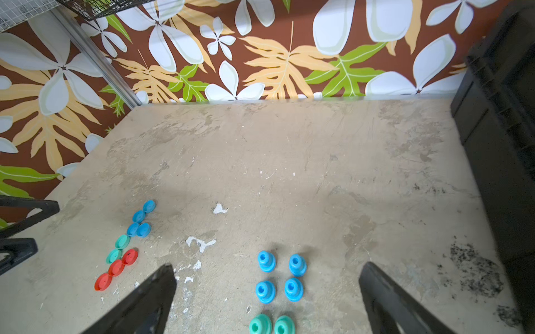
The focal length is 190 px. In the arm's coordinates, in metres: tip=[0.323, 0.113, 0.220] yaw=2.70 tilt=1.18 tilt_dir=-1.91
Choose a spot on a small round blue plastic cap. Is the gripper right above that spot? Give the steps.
Small round blue plastic cap: at (149, 205)
Spot straight below the gripper: (304, 314)
Offset right in the picture ≈ -0.321 m
Offset up in the picture ≈ 0.183 m
Picture right, in the arm's axes = (cos(yaw), sin(yaw)) = (cos(2.70), sin(2.70)) = (-0.904, 0.427)
Picture up, in the arm's axes = (-sin(yaw), cos(yaw)) = (-0.427, -0.904)
Move = offset right × picture right + offset up × picture up = -0.321 × (-0.904, 0.427) + 0.183 × (-0.427, -0.904) = (0.212, -0.302) m
Target = tip + move = (0.323, 0.113) + (0.212, -0.302) = (0.535, -0.189) m
Distance to move = √(0.212² + (-0.302)²) = 0.369 m
Lined up (within 0.02 m)? 0.369 ≥ 0.02, so no
